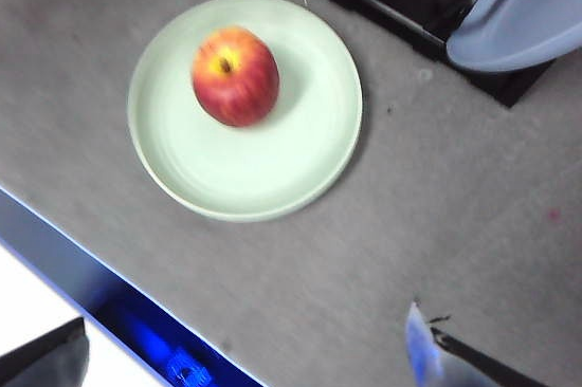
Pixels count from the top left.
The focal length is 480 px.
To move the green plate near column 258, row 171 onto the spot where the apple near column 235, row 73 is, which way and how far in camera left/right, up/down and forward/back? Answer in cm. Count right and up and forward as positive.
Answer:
-1.9, +6.8, -5.3
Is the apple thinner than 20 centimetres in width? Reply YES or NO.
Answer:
YES
